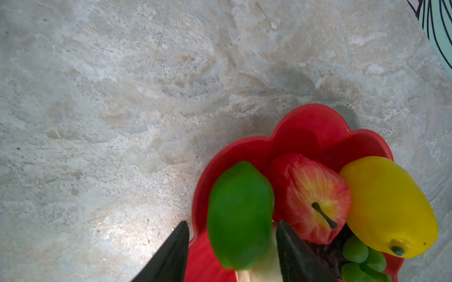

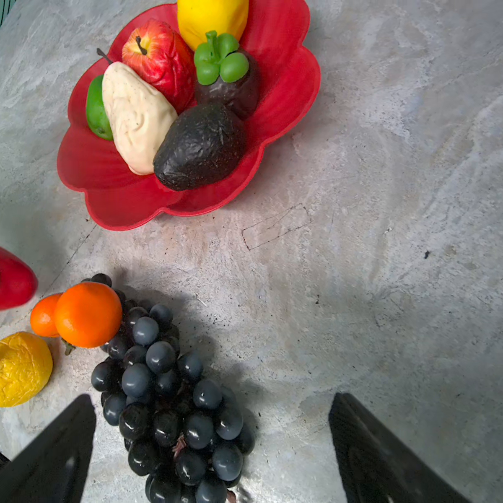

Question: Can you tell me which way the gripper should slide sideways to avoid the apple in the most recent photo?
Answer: right

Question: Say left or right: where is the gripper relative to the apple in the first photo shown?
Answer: left

